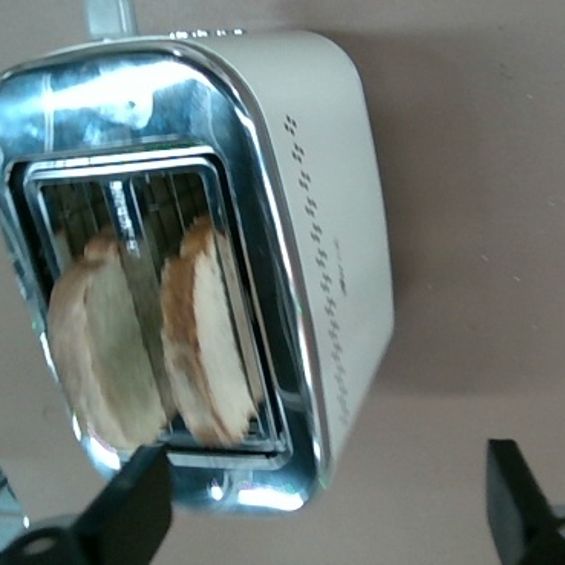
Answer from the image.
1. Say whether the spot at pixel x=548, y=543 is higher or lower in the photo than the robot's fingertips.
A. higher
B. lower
B
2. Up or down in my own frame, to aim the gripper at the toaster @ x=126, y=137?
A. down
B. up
B
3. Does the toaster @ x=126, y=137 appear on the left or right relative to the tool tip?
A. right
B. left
B
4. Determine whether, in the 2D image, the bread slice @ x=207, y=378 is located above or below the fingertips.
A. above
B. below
A
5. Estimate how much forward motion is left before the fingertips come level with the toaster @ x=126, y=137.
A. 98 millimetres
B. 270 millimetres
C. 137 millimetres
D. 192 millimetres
A
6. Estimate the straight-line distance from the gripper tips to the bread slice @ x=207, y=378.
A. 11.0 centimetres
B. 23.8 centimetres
A
